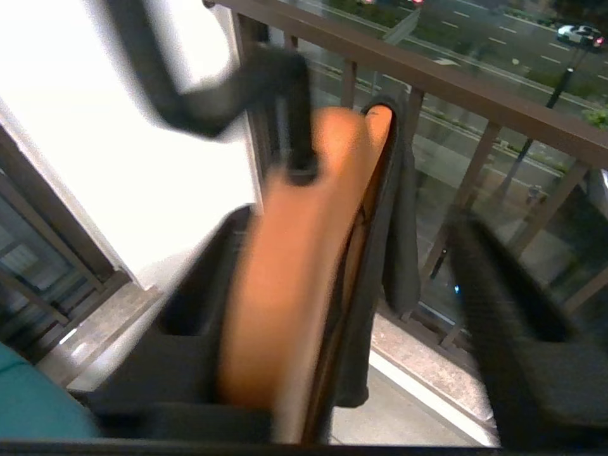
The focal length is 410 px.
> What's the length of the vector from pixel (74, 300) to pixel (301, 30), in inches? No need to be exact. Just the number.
43
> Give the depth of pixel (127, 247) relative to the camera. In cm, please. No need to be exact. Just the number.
120
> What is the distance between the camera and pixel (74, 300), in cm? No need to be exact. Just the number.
131
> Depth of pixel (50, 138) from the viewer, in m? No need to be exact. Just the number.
0.86
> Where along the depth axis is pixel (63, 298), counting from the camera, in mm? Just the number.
1276
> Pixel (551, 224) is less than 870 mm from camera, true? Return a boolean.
true
